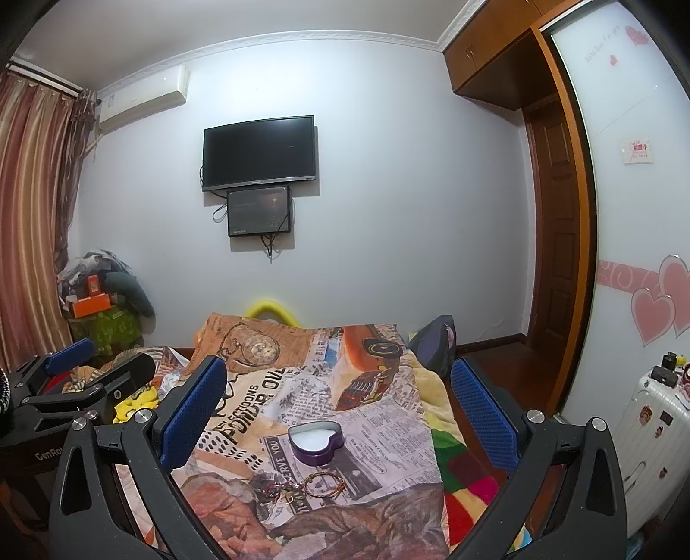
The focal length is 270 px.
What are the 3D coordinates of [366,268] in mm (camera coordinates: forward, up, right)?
(1694, 108, 189)

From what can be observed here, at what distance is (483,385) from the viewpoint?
0.08 m

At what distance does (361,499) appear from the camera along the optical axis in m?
0.29

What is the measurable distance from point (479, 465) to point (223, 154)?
1827mm

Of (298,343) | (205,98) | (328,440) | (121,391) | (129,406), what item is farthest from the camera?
(205,98)

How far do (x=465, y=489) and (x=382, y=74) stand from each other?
7.099 feet

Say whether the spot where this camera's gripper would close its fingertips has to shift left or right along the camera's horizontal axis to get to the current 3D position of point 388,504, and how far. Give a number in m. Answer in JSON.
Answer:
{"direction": "right", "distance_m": 0.073}

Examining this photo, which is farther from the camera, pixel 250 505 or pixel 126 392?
pixel 250 505

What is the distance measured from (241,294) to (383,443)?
56.91 inches

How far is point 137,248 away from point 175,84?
1.22m

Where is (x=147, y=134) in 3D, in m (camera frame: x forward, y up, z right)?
(1.375, 1.129, -1.412)

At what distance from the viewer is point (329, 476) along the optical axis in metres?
0.34

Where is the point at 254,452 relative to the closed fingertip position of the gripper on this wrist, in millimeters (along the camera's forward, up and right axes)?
(267, -265, -149)

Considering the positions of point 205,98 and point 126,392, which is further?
point 205,98

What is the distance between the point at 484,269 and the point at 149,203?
248.2cm

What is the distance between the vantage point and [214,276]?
1624 mm

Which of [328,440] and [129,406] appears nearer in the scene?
[328,440]

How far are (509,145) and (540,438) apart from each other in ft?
7.74

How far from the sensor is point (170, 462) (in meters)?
0.06

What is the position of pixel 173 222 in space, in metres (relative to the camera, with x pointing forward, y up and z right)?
(1.530, 0.422, -1.105)

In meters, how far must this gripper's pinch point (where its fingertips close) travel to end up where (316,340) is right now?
0.94

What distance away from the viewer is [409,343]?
174.4cm

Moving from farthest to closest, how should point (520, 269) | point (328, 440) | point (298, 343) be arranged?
point (520, 269) → point (298, 343) → point (328, 440)

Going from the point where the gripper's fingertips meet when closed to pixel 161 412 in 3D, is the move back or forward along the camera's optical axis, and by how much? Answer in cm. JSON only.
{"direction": "back", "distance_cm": 6.2}

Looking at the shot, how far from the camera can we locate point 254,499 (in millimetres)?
270

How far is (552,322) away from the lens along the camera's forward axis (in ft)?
4.98

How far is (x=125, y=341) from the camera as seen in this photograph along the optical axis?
1365 mm
